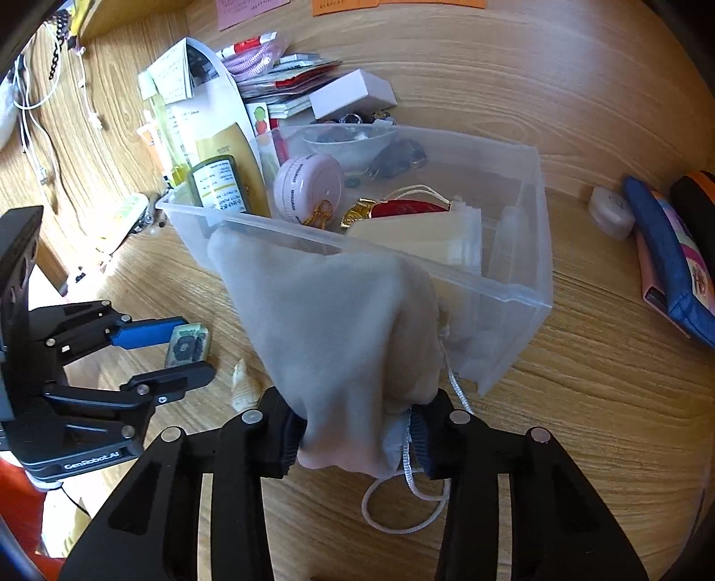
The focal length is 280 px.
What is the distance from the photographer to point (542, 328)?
0.147 metres

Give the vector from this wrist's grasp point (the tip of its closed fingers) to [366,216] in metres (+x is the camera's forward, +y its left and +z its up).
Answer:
(0.069, -0.009, 0.096)

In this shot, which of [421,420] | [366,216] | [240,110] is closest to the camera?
[421,420]

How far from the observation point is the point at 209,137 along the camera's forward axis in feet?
0.552

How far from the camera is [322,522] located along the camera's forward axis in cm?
9.6

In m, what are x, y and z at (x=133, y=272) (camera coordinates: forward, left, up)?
(0.244, 0.255, 0.029)

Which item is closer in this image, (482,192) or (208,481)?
(208,481)

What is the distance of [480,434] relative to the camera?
67 mm

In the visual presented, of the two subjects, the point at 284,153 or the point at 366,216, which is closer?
the point at 366,216

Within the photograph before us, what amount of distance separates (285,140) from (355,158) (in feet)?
0.280

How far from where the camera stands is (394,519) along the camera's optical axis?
94 mm

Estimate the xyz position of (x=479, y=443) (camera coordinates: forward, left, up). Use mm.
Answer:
(63, -35, -41)

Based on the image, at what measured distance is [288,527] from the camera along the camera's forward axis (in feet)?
0.310

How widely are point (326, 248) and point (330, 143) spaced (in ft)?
0.636

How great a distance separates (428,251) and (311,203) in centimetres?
11.9

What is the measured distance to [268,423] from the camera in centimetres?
7.6

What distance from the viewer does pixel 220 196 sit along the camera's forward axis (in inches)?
6.38

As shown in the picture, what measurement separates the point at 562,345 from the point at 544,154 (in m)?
0.234

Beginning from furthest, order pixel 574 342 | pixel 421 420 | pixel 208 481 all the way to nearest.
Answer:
pixel 574 342, pixel 208 481, pixel 421 420

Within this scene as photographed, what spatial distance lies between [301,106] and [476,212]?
0.250 meters

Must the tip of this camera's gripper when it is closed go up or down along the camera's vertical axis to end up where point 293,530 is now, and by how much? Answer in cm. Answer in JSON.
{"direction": "down", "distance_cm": 7.4}

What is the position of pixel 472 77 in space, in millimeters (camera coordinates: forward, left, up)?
(209, -130, 240)

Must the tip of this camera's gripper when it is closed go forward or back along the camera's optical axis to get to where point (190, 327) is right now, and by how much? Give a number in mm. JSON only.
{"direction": "forward", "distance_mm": 30}

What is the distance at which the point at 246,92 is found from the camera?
0.735ft

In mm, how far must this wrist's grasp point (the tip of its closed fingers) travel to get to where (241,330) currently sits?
91

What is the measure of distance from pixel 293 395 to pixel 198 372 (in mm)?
96

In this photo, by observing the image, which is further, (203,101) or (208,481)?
(203,101)
